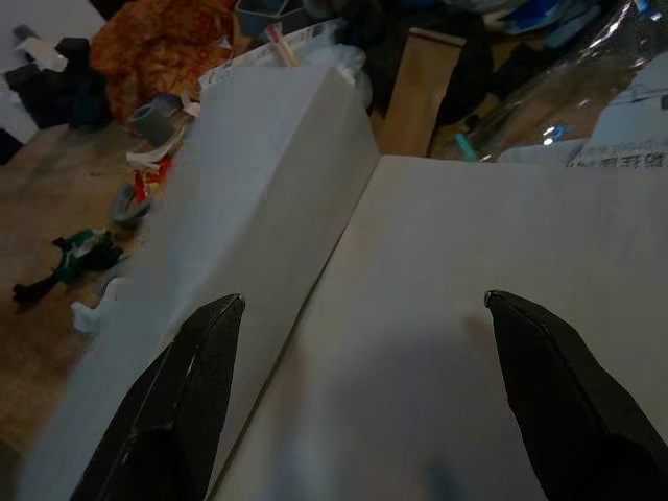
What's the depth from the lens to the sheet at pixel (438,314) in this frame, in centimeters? 14.5 centimeters.
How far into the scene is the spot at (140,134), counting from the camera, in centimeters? 45.9 centimeters.
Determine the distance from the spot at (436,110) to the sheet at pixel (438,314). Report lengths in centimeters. 14.2 centimeters.
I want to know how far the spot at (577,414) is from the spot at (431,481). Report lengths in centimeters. 5.7 centimeters.
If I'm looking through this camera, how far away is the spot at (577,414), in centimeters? 6.9 centimeters.
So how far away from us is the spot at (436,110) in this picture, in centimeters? 24.3 centimeters.
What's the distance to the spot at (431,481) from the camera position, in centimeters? 11.2 centimeters.
